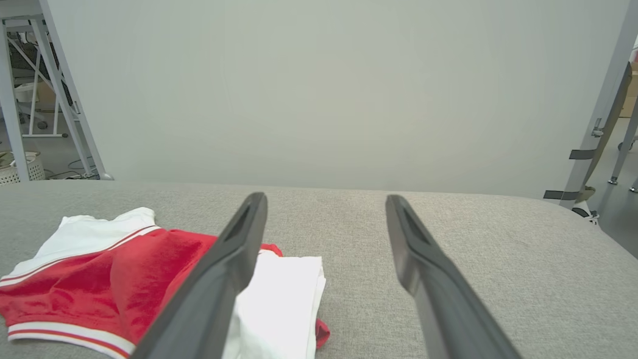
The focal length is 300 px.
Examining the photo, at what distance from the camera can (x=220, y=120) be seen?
0.70 m

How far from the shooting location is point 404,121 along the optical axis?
62.1cm

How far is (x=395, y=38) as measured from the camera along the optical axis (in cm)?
55.3

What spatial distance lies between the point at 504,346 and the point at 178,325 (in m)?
0.07

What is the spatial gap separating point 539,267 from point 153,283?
1.256ft

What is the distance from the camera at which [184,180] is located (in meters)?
0.81

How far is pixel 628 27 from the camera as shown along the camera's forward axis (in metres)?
0.47

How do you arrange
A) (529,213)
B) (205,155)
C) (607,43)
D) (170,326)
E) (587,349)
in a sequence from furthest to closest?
(205,155) > (607,43) > (529,213) > (587,349) > (170,326)

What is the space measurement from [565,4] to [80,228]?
804 mm

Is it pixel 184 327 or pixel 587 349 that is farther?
pixel 587 349

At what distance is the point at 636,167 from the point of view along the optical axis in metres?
1.44

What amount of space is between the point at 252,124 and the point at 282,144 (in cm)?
8.4

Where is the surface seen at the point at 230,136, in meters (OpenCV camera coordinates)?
(-0.214, -0.105, 0.720)

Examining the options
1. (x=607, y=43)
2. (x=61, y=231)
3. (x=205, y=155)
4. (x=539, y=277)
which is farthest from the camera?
(x=205, y=155)

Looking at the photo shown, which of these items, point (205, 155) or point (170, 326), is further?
point (205, 155)

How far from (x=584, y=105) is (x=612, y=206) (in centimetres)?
94.3

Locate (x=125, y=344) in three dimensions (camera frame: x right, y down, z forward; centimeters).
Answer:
(-15.8, 13.5, 24.0)

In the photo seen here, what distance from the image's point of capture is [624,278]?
1.033ft

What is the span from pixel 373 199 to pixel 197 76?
1.594 ft

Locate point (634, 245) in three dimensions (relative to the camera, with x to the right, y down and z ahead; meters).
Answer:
(1.029, 0.215, 0.943)

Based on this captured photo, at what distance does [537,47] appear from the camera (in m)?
0.52

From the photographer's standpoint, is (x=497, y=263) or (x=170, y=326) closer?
(x=170, y=326)

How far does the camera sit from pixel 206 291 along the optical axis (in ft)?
0.23
